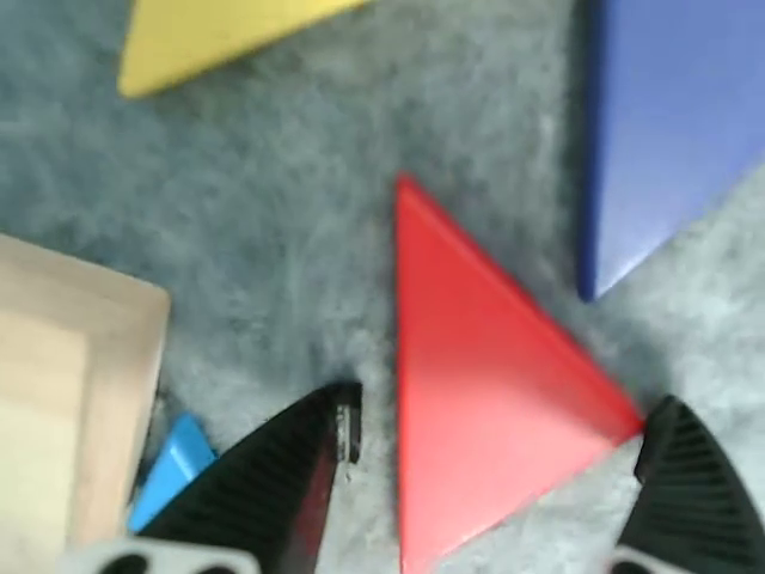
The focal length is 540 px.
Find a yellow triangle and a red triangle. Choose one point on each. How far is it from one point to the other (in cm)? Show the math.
Yellow triangle: pixel (216, 36), depth: about 7.7 cm
Red triangle: pixel (478, 396), depth: about 10.6 cm
Difference in the image plane: about 7.1 cm
Depth difference = 10.6 - 7.7 = 2.9 cm
Distance = sqrt(difference in the image plane^2 + depth difference^2) = sqrt(7.1^2 + 2.9^2) = 7.7 cm
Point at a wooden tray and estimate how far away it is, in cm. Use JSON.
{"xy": [72, 396], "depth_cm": 11.6}
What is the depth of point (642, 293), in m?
0.103
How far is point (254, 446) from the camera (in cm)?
9.3
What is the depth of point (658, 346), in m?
0.108
